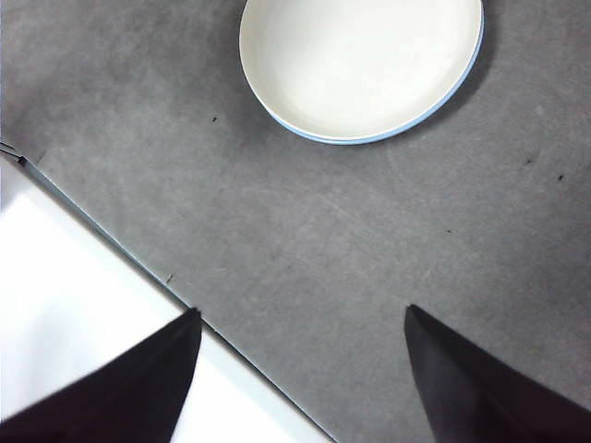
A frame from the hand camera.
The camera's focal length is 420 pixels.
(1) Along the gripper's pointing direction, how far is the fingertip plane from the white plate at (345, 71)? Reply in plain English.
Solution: In the gripper's forward direction, the gap from the tips to the white plate at (345, 71) measures 28.7 centimeters.
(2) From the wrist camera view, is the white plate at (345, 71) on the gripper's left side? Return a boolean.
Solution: false
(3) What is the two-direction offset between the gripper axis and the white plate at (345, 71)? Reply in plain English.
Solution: In the gripper frame, pointing the fingers straight at the white plate at (345, 71) calls for a shift of 3.8 centimeters to the right and 6.1 centimeters up.
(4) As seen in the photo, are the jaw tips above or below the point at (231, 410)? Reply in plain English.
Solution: In the photo, the jaw tips are above the point at (231, 410).
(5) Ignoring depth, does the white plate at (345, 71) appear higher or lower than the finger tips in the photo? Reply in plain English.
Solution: In the photo, the white plate at (345, 71) appears higher than the finger tips.
